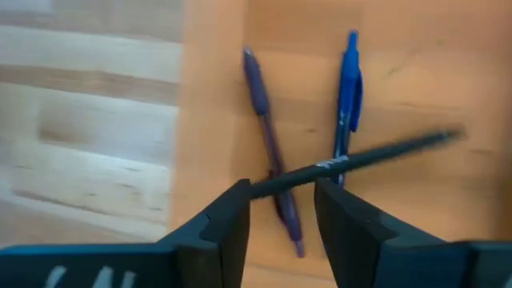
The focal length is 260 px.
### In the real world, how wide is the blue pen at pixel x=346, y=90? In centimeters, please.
1.4

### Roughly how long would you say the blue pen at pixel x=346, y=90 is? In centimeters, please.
7.9

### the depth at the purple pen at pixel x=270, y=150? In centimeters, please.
17.5

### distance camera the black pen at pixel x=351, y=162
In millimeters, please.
162

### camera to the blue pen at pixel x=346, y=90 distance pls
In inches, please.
6.2

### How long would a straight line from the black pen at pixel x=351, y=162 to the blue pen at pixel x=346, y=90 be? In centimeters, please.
4.5

